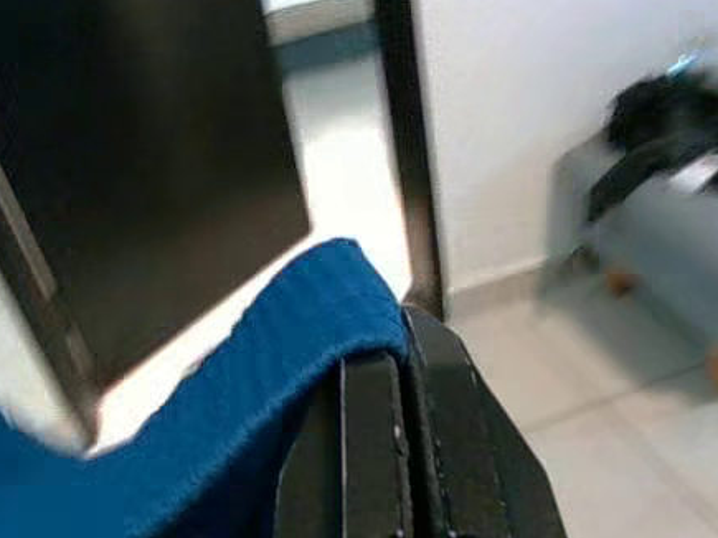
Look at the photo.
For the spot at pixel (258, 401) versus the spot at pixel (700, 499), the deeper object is the spot at pixel (700, 499).
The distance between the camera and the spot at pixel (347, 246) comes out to 4.5 in.
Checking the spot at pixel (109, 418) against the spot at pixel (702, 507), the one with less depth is the spot at pixel (702, 507).
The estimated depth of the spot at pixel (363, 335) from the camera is 3.2 in.
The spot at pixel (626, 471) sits 39.6 in from the camera.
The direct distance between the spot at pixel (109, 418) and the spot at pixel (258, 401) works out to 51.4 in.
